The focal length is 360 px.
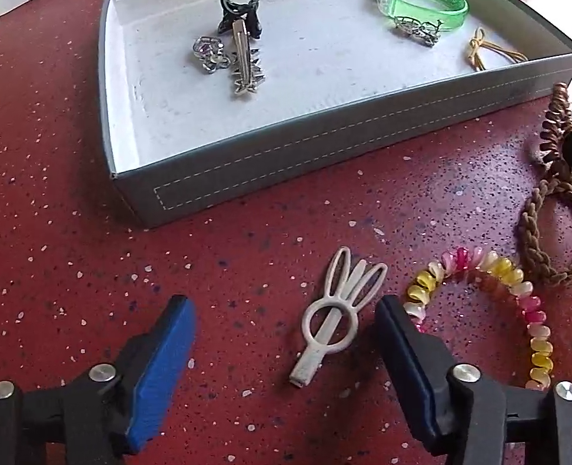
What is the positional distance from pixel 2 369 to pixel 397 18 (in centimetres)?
30.3

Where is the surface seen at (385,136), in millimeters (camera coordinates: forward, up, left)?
(154, 43, -45)

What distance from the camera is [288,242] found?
0.142 metres

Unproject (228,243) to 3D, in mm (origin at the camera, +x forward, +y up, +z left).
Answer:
(143, -4, 23)

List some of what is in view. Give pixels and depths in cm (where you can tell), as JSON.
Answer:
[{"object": "pink-and-yellow spiral hair tie", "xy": [504, 276]}, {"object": "grey tray", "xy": [339, 153], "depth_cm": 15.2}, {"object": "green bracelet", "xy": [422, 3]}, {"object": "white rabbit-shaped hair clip", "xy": [333, 318], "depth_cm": 12.3}, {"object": "braided brown band", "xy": [557, 229]}]

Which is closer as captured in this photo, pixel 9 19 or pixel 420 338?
pixel 420 338

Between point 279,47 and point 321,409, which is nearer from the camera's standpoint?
point 321,409

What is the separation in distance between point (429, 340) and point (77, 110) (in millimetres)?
222

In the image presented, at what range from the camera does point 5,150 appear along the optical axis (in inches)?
7.07

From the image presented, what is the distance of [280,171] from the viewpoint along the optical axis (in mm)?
147

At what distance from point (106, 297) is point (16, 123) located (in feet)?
0.530

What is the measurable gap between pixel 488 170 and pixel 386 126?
5.9 cm

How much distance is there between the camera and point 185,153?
118 mm

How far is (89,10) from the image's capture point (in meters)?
0.268

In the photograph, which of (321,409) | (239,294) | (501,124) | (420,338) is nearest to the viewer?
(420,338)

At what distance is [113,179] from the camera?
0.114 metres

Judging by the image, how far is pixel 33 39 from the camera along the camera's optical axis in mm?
254

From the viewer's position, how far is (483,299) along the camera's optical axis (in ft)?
0.414
